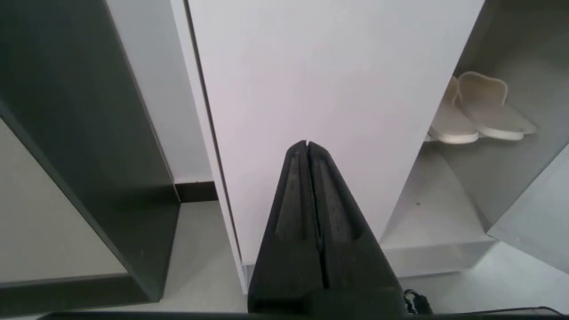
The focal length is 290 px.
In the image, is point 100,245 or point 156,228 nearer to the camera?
point 100,245

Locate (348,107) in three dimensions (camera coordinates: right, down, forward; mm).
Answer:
(61, -55, 276)

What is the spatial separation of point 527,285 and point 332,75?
2.065 feet

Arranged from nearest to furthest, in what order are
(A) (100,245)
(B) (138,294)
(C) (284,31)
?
(C) (284,31) < (A) (100,245) < (B) (138,294)

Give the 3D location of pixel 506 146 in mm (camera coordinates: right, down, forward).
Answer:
(353, -29, 458)

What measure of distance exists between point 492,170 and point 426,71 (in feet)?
1.10

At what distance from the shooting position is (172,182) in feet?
2.17

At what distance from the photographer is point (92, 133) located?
1.189 feet

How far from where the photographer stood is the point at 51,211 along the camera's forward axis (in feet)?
1.10

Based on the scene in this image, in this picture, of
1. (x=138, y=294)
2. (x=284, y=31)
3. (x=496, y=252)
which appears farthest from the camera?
(x=496, y=252)

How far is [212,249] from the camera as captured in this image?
2.042ft

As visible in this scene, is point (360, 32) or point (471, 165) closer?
point (360, 32)

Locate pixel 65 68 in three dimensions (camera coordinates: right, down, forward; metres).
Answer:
(-0.243, -0.106, 0.319)

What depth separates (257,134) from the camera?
28.7 cm

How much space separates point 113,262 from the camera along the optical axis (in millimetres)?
427

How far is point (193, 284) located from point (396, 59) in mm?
534

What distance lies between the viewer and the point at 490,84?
0.44m

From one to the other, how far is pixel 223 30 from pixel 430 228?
47.7 cm

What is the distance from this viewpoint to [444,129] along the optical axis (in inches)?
15.18

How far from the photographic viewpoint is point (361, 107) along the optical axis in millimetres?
278

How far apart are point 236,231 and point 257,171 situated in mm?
122

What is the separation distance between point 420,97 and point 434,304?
17.96 inches

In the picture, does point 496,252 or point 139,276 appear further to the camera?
point 496,252
